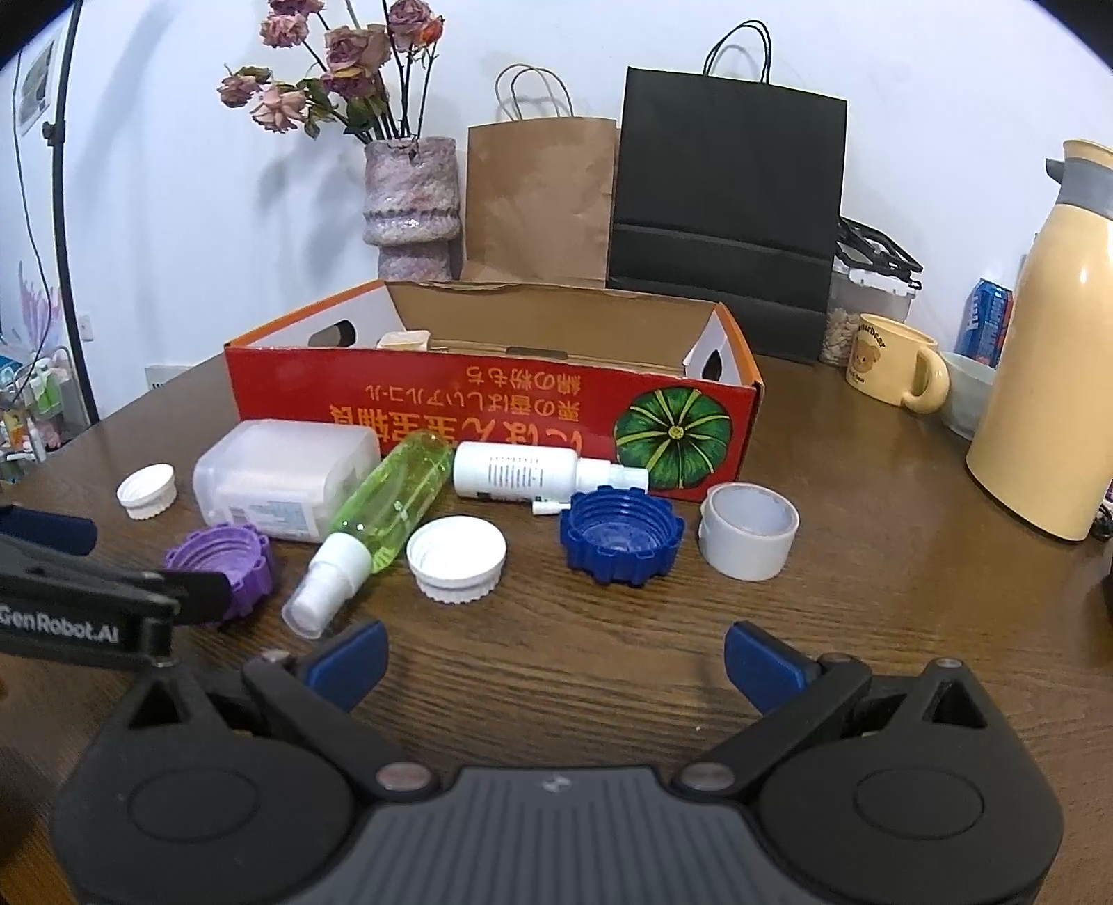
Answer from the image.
the white cap width, estimated:
4.1 cm.
the white cap distance from lens:
21.1 cm.
